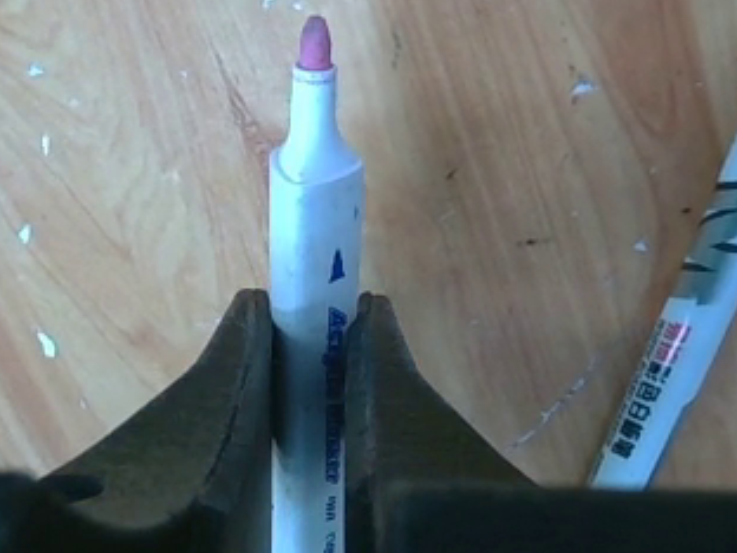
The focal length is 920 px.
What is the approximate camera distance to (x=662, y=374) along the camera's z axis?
0.15m

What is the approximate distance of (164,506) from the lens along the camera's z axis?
0.07m

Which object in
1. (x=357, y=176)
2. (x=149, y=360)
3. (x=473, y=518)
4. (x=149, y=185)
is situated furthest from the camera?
(x=149, y=360)

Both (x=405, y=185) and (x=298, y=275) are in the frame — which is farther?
(x=405, y=185)

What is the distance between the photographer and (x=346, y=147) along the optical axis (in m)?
0.12

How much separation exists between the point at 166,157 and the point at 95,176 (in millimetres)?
15

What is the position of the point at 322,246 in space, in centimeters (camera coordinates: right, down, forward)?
(-0.6, -0.4, 12.1)

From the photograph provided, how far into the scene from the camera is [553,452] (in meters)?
0.18

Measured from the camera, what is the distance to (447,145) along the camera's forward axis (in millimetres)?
151

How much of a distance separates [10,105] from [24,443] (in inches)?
3.26

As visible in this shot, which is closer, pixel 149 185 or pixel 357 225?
pixel 357 225

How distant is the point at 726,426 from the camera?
0.553ft

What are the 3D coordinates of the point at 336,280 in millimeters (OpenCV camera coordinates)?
(-4, 0, 125)

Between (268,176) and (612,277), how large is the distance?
0.203 ft

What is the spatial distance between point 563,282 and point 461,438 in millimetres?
75

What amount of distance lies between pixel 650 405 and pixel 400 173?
0.06 meters

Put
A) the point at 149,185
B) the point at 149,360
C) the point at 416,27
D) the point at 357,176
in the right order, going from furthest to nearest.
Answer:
the point at 149,360 > the point at 149,185 > the point at 416,27 > the point at 357,176

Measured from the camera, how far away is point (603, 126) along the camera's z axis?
144 millimetres

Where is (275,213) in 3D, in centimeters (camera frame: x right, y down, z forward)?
(-1.2, -0.8, 12.2)

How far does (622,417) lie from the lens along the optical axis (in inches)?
6.46

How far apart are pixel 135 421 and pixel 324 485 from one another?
5.1 centimetres

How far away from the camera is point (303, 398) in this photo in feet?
0.43

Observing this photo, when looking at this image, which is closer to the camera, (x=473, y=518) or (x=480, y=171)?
(x=473, y=518)
